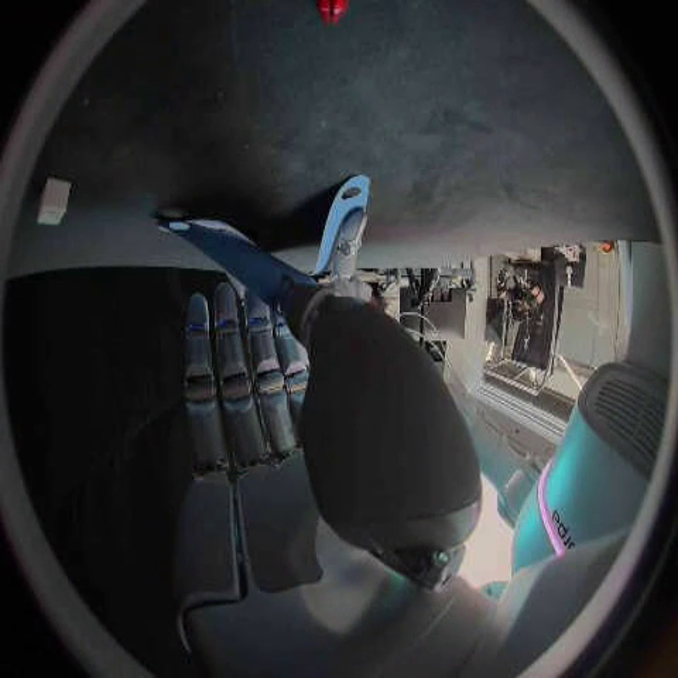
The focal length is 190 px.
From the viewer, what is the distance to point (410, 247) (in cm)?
30.1

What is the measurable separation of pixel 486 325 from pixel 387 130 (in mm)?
3561

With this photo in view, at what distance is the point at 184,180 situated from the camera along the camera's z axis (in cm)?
7.1

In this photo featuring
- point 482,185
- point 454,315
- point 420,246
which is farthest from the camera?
point 454,315

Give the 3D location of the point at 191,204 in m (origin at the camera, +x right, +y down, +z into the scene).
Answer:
(-0.098, -0.074, 0.096)

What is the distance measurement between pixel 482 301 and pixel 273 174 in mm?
3350

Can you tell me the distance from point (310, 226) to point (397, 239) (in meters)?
0.13

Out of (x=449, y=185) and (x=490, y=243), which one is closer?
(x=449, y=185)

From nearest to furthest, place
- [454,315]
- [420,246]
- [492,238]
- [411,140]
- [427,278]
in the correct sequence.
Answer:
1. [411,140]
2. [492,238]
3. [420,246]
4. [427,278]
5. [454,315]

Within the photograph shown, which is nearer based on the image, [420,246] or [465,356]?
[420,246]

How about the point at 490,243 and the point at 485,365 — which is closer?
the point at 490,243

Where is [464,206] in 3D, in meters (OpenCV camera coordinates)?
(0.114, -0.092, 0.129)

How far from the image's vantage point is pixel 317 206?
144mm

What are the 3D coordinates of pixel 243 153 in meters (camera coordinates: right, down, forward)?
(-0.044, -0.072, 0.069)

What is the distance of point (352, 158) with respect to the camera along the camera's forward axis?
0.281ft

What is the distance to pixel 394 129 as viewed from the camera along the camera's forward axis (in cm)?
6.3

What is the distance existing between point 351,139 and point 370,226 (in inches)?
5.26

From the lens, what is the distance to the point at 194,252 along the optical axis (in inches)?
7.60

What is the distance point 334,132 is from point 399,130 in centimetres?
2.9

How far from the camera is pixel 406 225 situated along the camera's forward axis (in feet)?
0.63

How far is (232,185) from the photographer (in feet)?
0.30

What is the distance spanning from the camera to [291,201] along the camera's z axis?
129mm

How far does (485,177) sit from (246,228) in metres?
0.20
